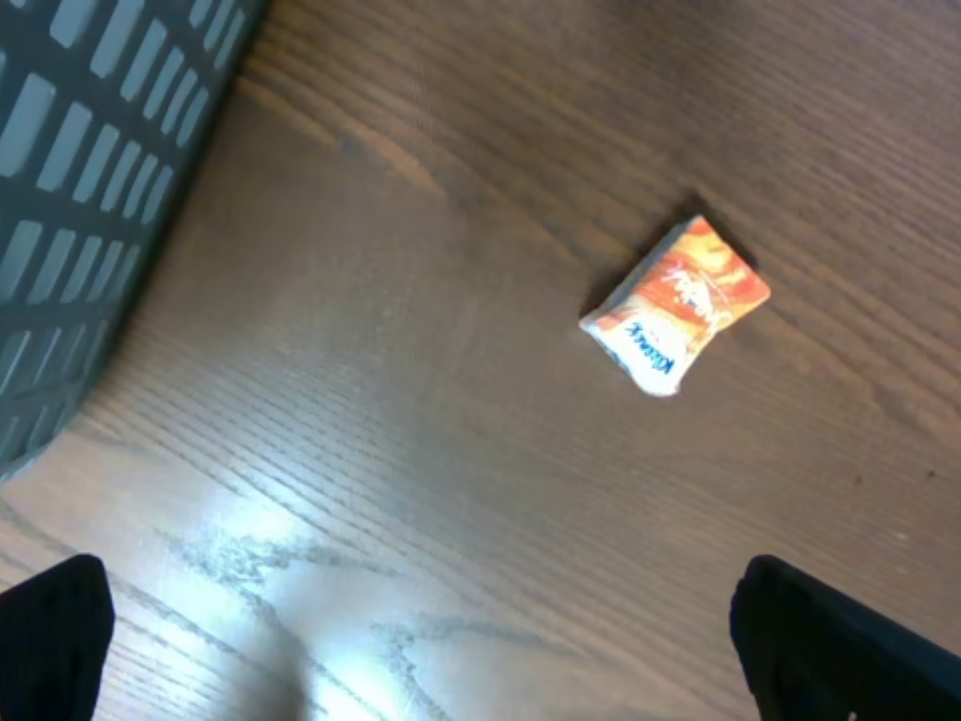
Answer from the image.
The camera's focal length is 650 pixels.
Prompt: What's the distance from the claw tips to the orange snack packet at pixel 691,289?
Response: 9.8 inches

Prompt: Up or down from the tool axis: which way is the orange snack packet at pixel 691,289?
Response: down

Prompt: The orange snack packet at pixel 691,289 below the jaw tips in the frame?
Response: no

